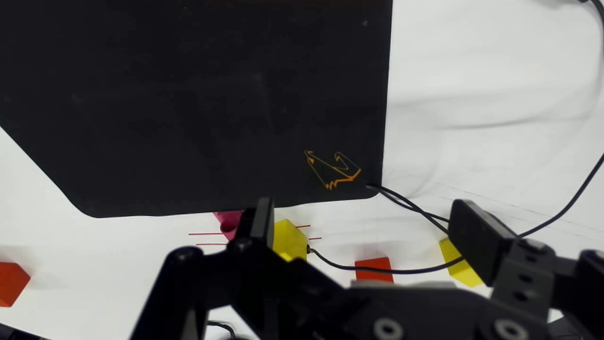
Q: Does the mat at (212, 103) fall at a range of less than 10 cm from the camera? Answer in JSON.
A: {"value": false}
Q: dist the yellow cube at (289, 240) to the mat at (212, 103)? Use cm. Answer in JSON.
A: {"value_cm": 19.4}
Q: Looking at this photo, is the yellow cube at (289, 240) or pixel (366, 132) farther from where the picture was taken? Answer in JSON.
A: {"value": "yellow cube at (289, 240)"}
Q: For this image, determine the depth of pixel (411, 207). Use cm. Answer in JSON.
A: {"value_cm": 40.5}
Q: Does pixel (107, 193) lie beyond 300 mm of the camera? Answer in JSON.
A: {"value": true}
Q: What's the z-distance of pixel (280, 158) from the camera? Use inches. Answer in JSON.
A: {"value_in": 14.0}
